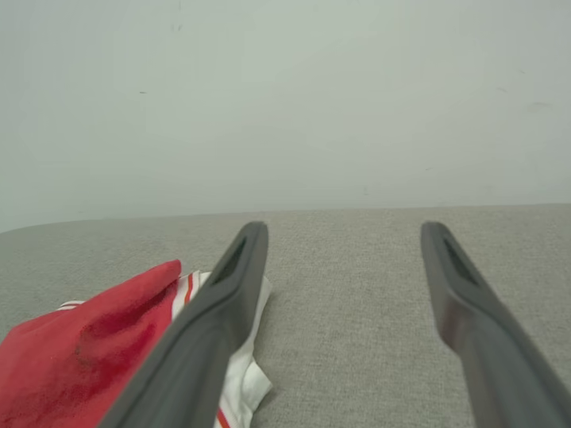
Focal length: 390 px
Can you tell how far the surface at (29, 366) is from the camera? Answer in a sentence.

Seen from the camera, the surface at (29, 366) lies at a depth of 23.3cm.

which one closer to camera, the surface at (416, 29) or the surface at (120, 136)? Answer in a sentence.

Looking at the surface at (416, 29) and the surface at (120, 136), the camera sits closer to the surface at (416, 29).

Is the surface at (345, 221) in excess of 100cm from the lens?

No.

